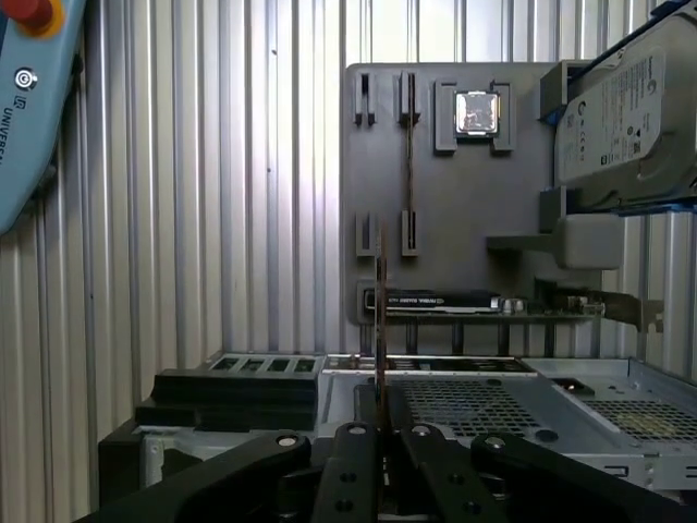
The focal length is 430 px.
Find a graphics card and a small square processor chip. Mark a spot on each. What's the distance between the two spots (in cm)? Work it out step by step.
Graphics card: at (457, 302), depth ≈ 28.5 cm
Small square processor chip: at (478, 112), depth ≈ 33.8 cm
Gap across the image ≈ 14.8 cm
Depth gap = 33.8 - 28.5 = 5.3 cm
Distance = √(gap across the image² + depth gap²) = √(14.8² + 5.3²) = 15.7 cm
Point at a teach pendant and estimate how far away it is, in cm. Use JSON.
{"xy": [33, 98], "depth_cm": 32.0}
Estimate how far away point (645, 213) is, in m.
0.254
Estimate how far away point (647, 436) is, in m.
0.246
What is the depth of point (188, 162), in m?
0.360
